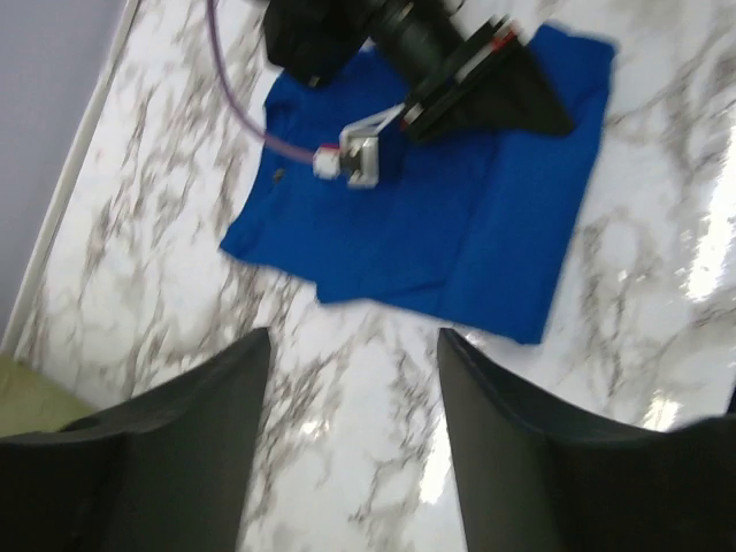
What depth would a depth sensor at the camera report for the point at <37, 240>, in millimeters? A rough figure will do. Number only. 572
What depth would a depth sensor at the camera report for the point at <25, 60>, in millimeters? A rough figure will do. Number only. 514
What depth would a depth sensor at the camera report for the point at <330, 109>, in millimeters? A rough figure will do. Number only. 431
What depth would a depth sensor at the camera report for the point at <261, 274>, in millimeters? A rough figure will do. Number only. 438
